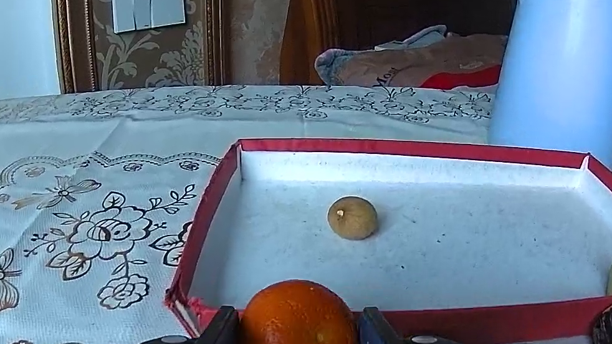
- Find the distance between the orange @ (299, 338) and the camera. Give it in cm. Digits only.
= 14.0
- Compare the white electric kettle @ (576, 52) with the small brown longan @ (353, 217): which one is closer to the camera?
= small brown longan
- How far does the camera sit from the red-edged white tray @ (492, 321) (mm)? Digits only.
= 206
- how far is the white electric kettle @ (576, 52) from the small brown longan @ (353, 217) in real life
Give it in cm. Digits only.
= 28.4
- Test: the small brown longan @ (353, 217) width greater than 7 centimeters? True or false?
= False
